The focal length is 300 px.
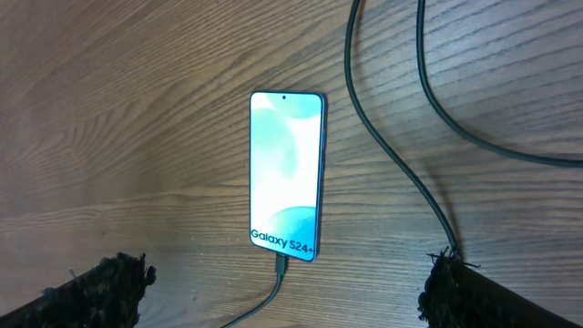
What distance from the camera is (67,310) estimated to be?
0.208ft

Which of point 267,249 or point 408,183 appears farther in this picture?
point 267,249

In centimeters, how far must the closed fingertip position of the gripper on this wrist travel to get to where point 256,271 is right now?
25.2

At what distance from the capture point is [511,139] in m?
0.199

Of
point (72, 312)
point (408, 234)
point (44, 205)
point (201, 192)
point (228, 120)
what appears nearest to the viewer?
point (72, 312)

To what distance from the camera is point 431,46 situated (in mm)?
210

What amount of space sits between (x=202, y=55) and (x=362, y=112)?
6.98 inches

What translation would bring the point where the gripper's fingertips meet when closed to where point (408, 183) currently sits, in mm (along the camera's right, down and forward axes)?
(96, -18, 141)

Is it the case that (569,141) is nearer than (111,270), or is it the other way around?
(111,270)

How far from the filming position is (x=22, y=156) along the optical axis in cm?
54.2

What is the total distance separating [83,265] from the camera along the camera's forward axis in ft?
1.685

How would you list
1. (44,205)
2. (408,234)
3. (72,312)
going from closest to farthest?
(72,312) < (408,234) < (44,205)

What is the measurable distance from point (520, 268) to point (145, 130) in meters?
0.399

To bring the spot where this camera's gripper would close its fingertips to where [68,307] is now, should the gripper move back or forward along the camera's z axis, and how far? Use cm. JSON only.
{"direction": "back", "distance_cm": 3.1}

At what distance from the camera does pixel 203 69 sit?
308 millimetres

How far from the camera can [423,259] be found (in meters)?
0.242

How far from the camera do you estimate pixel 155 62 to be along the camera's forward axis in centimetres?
33.9

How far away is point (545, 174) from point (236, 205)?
26.4 cm

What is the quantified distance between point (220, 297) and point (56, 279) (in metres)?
0.436

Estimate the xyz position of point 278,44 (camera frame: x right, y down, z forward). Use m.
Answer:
(-0.009, -0.106, 0.264)

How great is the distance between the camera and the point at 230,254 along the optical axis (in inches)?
13.44

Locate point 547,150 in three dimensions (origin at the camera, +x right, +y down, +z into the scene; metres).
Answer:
(0.169, -0.008, 0.191)

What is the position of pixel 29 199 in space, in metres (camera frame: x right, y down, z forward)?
(-0.497, 0.070, 0.562)

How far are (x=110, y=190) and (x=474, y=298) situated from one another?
1.542 feet

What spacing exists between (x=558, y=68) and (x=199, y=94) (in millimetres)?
296

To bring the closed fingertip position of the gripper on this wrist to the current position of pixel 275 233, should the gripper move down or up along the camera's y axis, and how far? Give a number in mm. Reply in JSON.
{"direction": "down", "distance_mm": 36}

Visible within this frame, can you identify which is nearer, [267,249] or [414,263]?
[414,263]
